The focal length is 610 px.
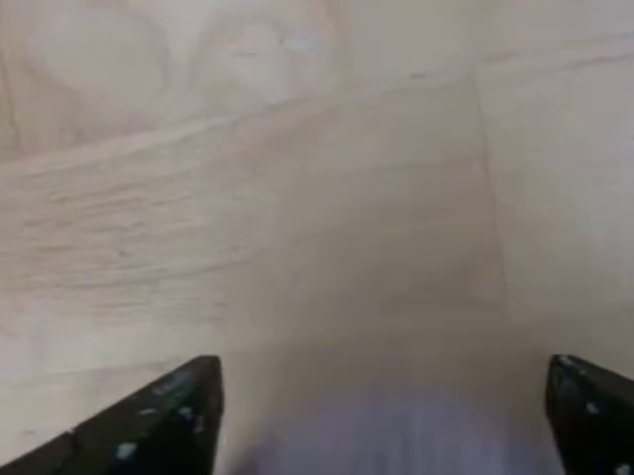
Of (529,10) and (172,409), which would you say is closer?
(172,409)

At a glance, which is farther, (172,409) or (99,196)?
(99,196)

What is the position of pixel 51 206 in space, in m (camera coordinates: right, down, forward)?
(-0.055, -0.006, 0.128)

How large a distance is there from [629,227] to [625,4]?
1.45 inches

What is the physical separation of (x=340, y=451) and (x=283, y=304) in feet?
0.099

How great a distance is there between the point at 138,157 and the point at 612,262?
0.091 m

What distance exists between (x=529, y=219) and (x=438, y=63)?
0.105ft

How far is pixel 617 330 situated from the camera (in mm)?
105

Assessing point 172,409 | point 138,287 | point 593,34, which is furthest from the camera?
point 138,287

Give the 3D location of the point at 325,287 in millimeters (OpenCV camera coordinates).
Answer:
(2, 10, 116)

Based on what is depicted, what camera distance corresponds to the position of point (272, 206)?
11.8 cm

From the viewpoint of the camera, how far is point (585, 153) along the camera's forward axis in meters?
0.105

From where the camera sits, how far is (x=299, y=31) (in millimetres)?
115

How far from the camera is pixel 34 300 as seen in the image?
13.0cm

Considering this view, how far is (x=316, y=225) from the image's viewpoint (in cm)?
11.6

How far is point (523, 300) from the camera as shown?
108 millimetres

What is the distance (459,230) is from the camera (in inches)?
4.34

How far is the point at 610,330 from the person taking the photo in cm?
10.5

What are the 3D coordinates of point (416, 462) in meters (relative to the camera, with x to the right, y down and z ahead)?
(0.019, 0.042, 0.111)

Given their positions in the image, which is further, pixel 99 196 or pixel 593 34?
pixel 99 196

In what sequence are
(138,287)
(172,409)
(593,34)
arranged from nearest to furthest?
(172,409) < (593,34) < (138,287)

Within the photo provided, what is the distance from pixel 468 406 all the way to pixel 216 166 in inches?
2.60

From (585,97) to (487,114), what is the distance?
1.6 cm
